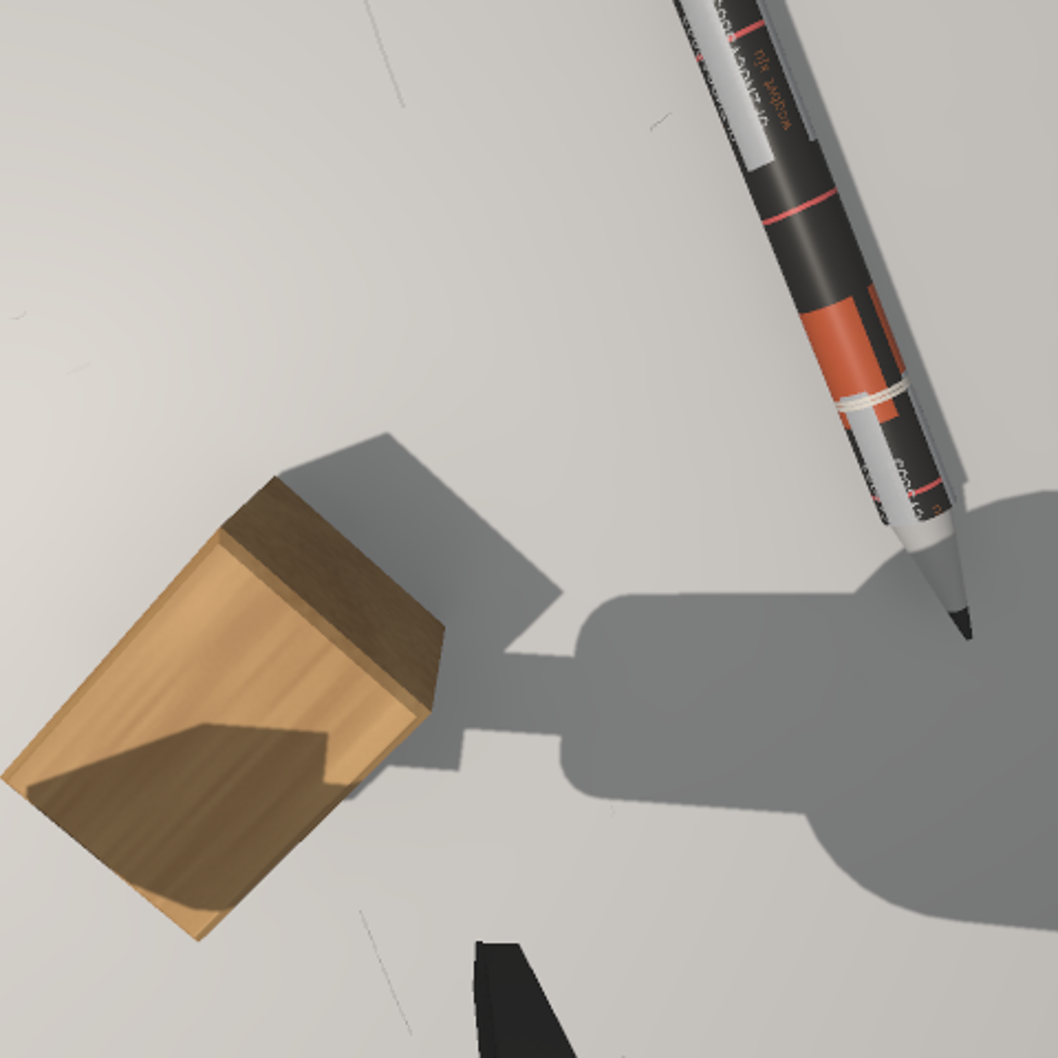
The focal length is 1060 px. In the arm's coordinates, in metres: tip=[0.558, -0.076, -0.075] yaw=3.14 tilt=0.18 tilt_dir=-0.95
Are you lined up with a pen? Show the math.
Pen: pixel (829, 283)
Spot straight below the gripper: (219, 854)
Gap right in the image: about 0.082 m
Gap up in the image: about 0.079 m
Image right, in the arm's axes = (cos(yaw), sin(yaw)) = (cos(3.14), sin(3.14)) = (-1.000, 0.002)
Image up, in the arm's axes = (-sin(yaw), cos(yaw)) = (-0.002, -1.000)
Move = gap right * image right + gap up * image up = 0.082 * (-1.000, 0.002) + 0.079 * (-0.002, -1.000) = (-0.082, -0.079) m
Target = tip + move = (0.558, -0.076) + (-0.082, -0.079) = (0.476, -0.155) m
Distance to move = sqrt((-0.082)^2 + (-0.079)^2) = 0.114 m
Lined up (within 0.02 m)? 0.114 >= 0.02, so no
